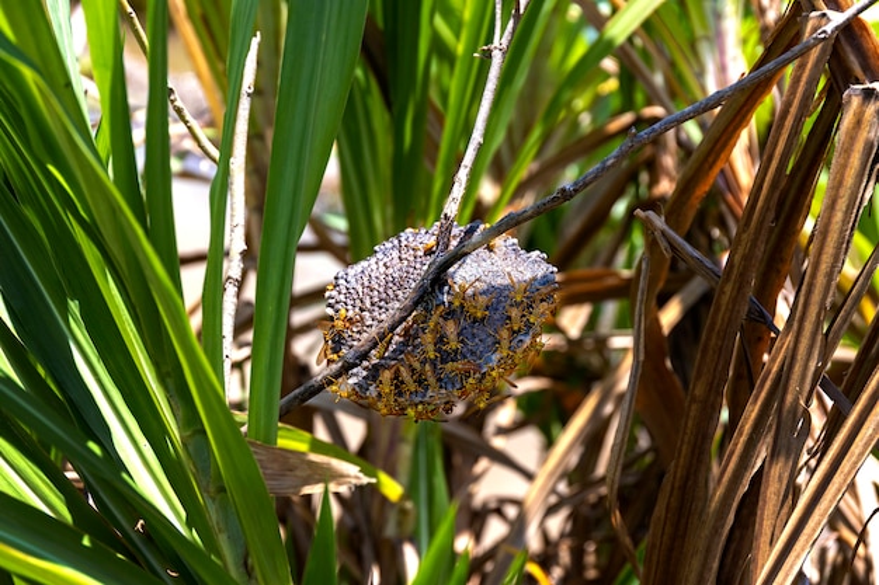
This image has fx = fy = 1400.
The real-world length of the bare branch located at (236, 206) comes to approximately 22 cm.
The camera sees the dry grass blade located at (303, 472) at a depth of 84 cm.
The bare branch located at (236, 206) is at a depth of 85 cm.
